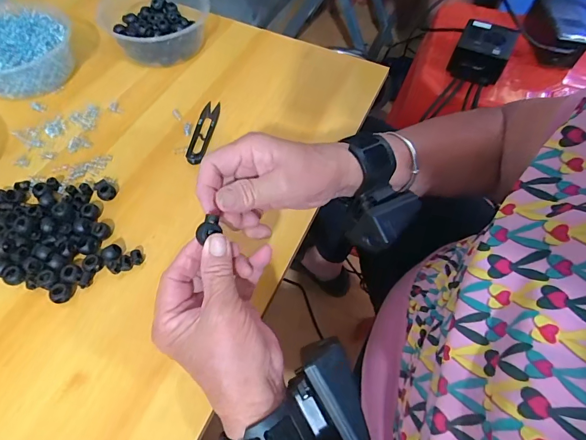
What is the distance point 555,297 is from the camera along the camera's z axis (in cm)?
18.0

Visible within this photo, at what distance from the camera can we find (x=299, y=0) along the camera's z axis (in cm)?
132.4

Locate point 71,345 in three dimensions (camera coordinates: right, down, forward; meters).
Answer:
(-0.185, 0.105, 0.309)

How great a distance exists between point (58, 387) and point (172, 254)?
0.136 meters

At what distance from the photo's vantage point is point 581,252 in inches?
7.09

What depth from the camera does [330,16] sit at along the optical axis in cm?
121.1

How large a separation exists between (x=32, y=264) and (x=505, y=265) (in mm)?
371

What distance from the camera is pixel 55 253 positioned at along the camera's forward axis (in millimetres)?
334

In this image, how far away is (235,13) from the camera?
3.666 ft

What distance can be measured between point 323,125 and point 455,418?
13.43 inches

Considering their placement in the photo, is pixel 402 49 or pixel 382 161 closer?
pixel 382 161

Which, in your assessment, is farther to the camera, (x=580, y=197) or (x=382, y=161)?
(x=382, y=161)

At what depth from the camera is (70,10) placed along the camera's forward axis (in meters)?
0.535

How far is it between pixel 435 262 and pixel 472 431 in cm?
18.8

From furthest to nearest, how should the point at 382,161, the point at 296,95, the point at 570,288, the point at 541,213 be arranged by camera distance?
the point at 296,95, the point at 382,161, the point at 541,213, the point at 570,288

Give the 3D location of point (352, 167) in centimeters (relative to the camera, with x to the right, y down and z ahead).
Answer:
(4.4, -3.9, 27.7)

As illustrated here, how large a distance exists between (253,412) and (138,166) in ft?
0.963

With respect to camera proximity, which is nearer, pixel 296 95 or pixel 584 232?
pixel 584 232

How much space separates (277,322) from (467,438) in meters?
0.646

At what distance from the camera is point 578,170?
8.15 inches

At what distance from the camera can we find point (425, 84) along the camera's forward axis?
1.763ft

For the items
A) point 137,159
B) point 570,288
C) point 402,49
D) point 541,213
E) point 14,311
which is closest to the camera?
point 570,288

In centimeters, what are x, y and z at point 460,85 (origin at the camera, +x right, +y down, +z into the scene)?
(23.9, -19.2, 52.9)
